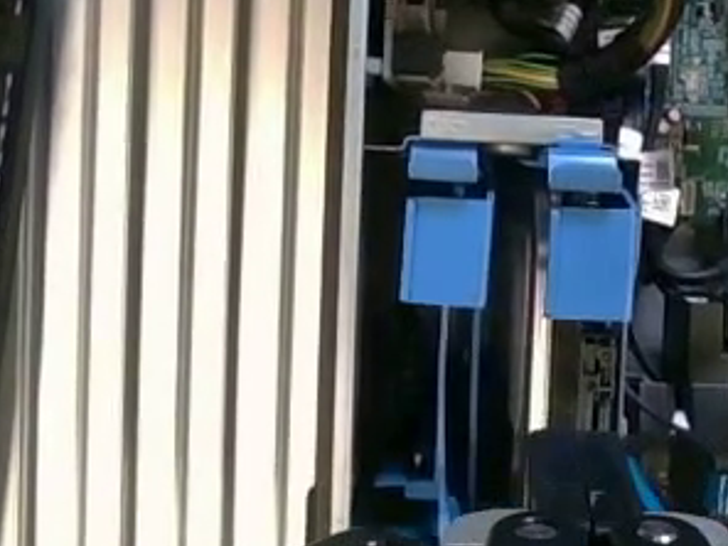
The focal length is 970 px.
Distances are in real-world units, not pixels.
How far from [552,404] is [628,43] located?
0.390 ft

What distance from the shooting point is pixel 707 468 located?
0.188 m

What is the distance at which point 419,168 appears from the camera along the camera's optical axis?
22.5 centimetres

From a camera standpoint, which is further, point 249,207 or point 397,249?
point 249,207

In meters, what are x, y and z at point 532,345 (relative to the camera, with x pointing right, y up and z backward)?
(0.042, -0.018, -0.240)

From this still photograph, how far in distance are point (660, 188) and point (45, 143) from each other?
0.241 metres

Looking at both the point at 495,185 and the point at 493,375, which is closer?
the point at 495,185

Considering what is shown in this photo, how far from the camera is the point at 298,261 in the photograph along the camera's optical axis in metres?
0.394

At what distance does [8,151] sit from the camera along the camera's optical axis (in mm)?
376

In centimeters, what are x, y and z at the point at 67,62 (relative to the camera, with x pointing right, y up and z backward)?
(-11.5, 8.3, -39.2)

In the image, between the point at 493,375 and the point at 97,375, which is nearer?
the point at 493,375

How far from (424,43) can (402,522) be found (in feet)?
0.435

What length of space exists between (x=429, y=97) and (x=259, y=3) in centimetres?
13.7

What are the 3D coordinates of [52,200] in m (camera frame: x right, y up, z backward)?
(-0.121, 0.029, -0.400)

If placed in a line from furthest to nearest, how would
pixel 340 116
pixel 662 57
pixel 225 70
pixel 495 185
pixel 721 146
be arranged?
pixel 225 70
pixel 721 146
pixel 662 57
pixel 495 185
pixel 340 116

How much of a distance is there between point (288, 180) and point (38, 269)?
0.344ft

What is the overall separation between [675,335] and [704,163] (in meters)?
0.087

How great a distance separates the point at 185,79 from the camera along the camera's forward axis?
388 mm

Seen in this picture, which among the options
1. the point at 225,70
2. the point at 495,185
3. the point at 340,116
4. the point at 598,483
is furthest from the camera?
the point at 225,70

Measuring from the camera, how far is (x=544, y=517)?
117 millimetres

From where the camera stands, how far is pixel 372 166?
23.7 centimetres

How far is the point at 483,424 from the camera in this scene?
27.7cm

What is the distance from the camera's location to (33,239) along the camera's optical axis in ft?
1.318
